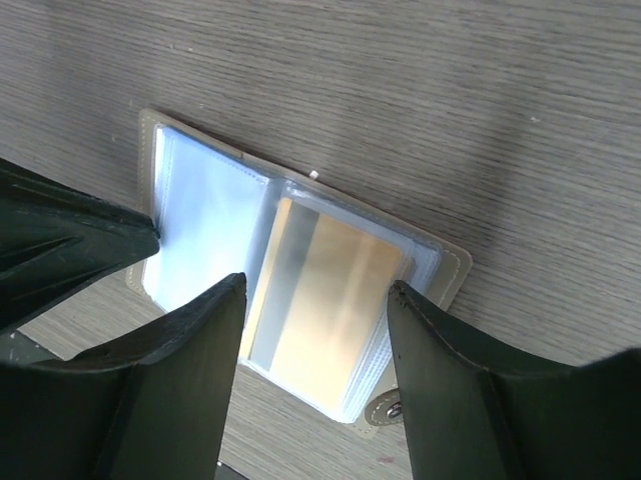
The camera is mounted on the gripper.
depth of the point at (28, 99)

~8.5 inches

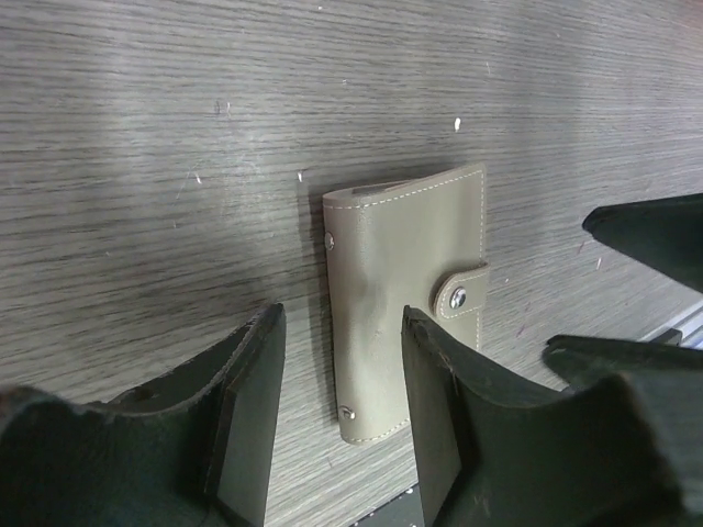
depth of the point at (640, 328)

~15.4 inches

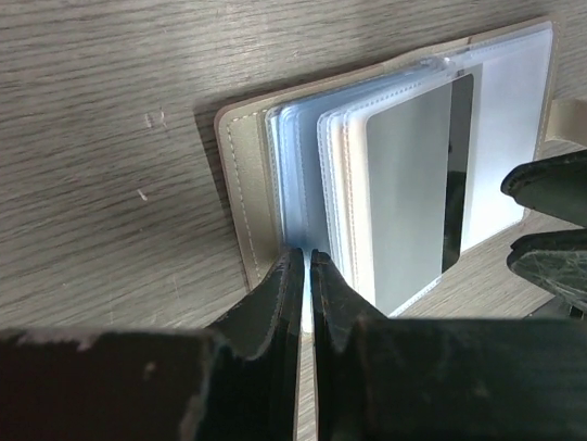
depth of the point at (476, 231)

~7.6 inches

